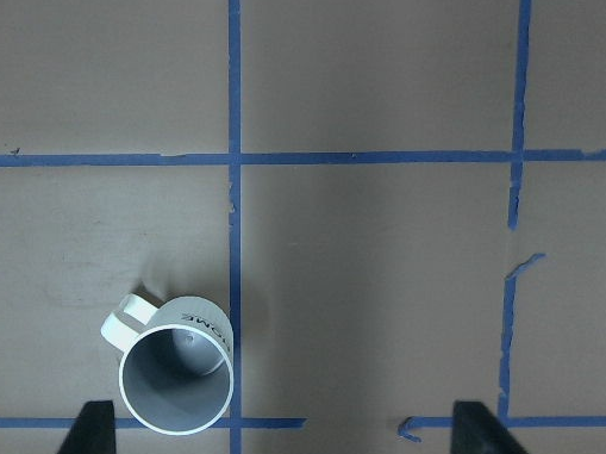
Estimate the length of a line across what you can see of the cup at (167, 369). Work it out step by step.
Actual size ~ 10.7 cm
Opposite edges: (167, 303), (167, 434)
Size in the image = 434 - 303 = 131 px
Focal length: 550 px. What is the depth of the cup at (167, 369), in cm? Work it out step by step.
Distance from the camera = focal length * actual size / size in the image = 550 * 10.7 / 131 = 44.9 cm
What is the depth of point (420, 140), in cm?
46.7
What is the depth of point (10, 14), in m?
0.461
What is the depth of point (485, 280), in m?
0.480
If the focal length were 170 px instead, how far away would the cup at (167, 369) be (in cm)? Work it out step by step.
Distance from the camera = focal length * actual size / size in the image = 170 * 10.7 / 131 = 13.9 cm
